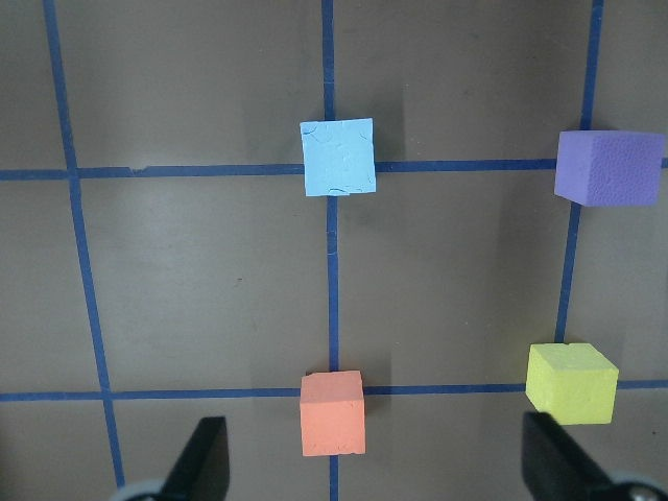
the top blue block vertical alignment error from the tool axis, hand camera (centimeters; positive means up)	10
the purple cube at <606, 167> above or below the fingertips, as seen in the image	above
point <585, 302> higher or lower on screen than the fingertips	higher
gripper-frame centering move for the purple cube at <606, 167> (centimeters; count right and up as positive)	(21, 10)
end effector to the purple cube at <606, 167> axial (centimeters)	25
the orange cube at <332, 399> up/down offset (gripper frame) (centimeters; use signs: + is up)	-12
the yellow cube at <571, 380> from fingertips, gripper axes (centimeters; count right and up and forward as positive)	(21, -10, 29)
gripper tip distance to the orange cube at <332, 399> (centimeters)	31
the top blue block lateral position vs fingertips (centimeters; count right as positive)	-1
